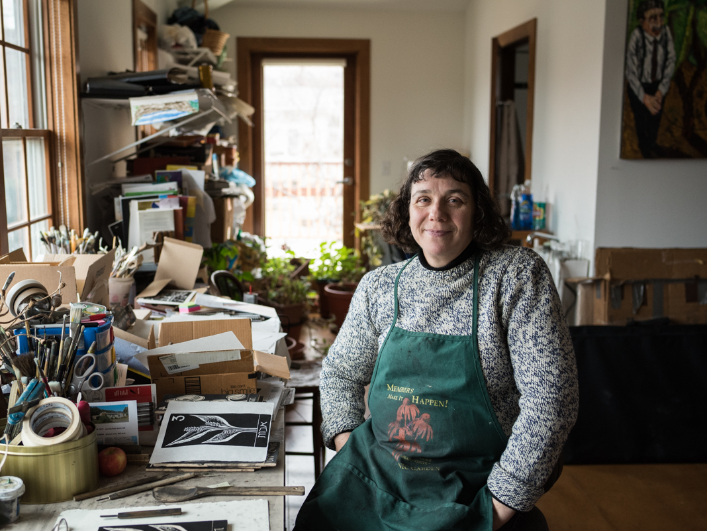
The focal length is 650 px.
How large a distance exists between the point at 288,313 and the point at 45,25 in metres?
2.16

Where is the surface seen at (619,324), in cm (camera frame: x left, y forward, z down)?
(-133, 326, 30)

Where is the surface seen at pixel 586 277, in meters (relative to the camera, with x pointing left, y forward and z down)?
(-1.18, 3.32, 0.06)

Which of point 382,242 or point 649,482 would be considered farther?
point 382,242

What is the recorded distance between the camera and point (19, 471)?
107 cm

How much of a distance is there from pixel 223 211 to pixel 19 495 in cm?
274

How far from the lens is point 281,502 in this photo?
45.0 inches

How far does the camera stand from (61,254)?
203cm

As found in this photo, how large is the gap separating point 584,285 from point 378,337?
2.03 metres

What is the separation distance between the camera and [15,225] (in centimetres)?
234

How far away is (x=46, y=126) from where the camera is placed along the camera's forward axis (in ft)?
8.58

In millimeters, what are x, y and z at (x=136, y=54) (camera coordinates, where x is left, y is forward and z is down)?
(1235, 3657, -1199)

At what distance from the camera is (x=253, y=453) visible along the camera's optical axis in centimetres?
127

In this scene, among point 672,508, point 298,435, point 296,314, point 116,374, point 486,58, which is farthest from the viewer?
point 486,58

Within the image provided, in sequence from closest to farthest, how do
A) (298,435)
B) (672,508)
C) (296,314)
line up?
(672,508) → (298,435) → (296,314)

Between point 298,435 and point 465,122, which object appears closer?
point 298,435

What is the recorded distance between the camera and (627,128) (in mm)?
3179

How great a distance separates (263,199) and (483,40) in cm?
229

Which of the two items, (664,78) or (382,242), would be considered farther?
(382,242)

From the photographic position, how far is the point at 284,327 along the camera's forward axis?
13.4ft

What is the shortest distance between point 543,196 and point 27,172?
286cm

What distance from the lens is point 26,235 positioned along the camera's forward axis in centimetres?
245

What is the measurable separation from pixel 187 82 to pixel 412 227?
1.86m
